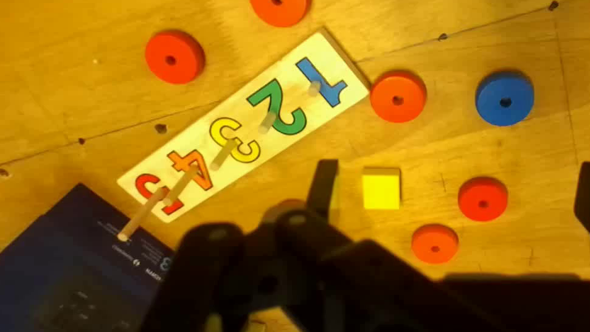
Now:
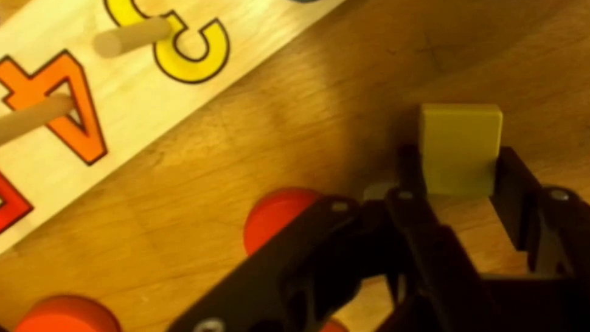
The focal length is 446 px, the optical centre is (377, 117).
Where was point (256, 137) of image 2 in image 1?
[276, 178]
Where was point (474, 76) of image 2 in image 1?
[374, 158]
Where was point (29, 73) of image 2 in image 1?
[182, 157]
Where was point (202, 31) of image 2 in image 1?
[248, 144]
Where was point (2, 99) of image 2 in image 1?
[172, 165]
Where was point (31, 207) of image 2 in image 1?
[183, 204]
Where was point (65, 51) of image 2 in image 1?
[195, 150]
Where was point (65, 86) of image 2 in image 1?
[195, 161]
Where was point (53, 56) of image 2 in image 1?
[191, 151]
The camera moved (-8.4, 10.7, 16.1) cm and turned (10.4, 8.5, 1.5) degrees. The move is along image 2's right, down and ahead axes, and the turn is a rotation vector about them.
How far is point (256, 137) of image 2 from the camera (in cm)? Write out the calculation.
In image 1: (276, 178)
Lens distortion: small
With the camera's turn undone = (276, 178) rotated by (-10.4, -8.5, -1.5) degrees = (200, 273)
Shift in y = 273 − 137 = 136 px
Pixels from centre = 273 − 117 = 156 px
Depth = (focal length × move down − pixels from centre × move ahead) / shift = (446 × 10.7 − 156 × 16.1) / 136 = (4772.2 − 2511.6) / 136 = 2260.6 / 136 = 16.6 cm
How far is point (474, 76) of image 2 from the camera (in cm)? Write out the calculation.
In image 1: (374, 158)
Lens distortion: small
With the camera's turn undone = (374, 158) rotated by (-10.4, -8.5, -1.5) degrees = (308, 244)
Shift in y = 244 − 76 = 168 px
Pixels from centre = 244 − 117 = 127 px
Depth = (focal length × move down − pixels from centre × move ahead) / shift = (446 × 10.7 − 127 × 16.1) / 168 = (4772.2 − 2044.7) / 168 = 2727.5 / 168 = 16.2 cm
